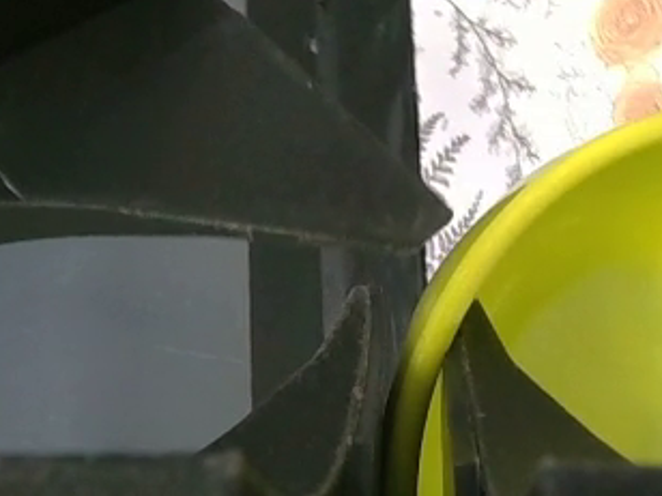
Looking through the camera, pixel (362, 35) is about 449 millimetres away.
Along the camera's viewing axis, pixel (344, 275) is 441 millimetres out.
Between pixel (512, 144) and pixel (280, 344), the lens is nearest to pixel (512, 144).
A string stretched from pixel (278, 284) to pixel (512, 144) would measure 160 millimetres.
